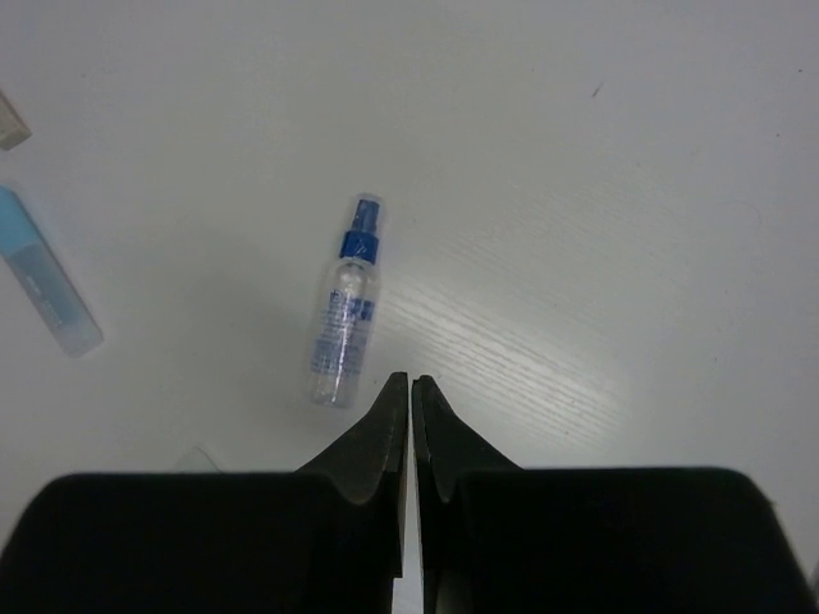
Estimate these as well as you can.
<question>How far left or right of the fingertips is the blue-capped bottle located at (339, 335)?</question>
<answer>left 4.2 centimeters</answer>
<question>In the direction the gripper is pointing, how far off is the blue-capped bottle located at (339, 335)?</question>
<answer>10.0 centimeters</answer>
